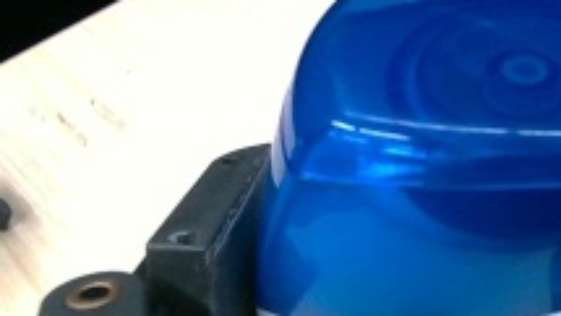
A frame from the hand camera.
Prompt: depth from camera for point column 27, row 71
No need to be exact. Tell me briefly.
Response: Somewhere near 0.50 m.

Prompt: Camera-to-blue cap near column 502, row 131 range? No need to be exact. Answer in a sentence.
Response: It's roughly 0.06 m from the lens.

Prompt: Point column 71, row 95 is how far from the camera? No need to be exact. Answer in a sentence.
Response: I'd say 0.46 m.

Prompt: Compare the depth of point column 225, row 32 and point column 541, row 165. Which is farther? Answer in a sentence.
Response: I think point column 225, row 32.

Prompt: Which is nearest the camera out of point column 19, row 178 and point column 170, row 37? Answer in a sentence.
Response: The closer one is point column 19, row 178.

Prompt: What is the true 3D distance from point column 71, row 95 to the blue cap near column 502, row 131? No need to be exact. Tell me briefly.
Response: About 0.45 m, straight-line.

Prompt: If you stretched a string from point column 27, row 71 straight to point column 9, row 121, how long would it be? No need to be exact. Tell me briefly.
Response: Roughly 0.06 m.

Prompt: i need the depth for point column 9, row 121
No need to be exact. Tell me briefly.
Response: Maybe 0.46 m.

